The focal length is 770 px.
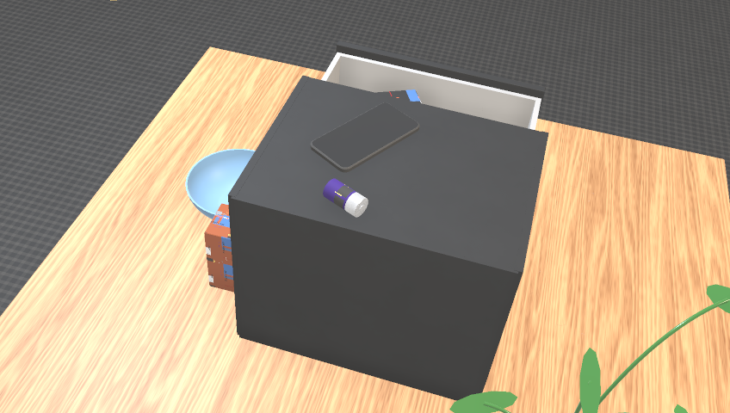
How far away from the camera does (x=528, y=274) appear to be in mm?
1249

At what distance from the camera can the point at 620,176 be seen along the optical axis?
1445 millimetres

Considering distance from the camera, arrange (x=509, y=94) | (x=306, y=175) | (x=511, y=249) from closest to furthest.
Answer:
(x=511, y=249) < (x=306, y=175) < (x=509, y=94)

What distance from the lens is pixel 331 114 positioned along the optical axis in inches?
41.44

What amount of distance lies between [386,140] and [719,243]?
0.693 metres

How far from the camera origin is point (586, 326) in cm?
118.2

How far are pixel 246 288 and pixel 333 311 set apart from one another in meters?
0.123

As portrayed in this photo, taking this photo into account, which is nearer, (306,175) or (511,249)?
(511,249)

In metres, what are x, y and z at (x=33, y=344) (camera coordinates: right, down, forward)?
(-0.469, 0.195, 1.082)

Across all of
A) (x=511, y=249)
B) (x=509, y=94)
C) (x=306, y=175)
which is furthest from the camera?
(x=509, y=94)

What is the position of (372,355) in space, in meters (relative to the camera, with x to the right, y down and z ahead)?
(0.010, 0.206, 1.055)

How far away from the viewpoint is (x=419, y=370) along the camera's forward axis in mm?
1046

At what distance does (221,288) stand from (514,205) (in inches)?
18.99

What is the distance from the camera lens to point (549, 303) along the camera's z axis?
3.968 ft

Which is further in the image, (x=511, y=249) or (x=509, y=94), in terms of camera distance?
(x=509, y=94)

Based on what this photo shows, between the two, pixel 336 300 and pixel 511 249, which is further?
pixel 336 300

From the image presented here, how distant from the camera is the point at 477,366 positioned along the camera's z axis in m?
1.005

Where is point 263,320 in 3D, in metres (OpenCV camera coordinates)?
(-0.142, 0.160, 1.071)

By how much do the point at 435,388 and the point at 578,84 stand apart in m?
1.914

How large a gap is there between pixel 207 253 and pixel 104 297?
17.5 centimetres

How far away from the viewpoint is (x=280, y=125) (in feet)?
3.372

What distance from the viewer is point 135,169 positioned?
1356mm

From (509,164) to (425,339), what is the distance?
25.4 centimetres
